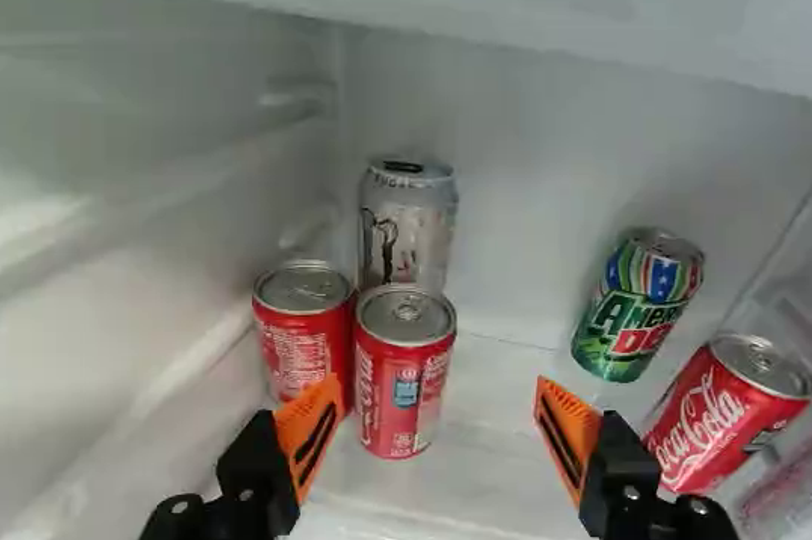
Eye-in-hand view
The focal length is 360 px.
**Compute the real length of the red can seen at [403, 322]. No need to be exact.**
11 centimeters.

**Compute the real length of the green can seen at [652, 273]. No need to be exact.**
13 centimeters.

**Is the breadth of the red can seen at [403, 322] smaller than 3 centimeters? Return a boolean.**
False

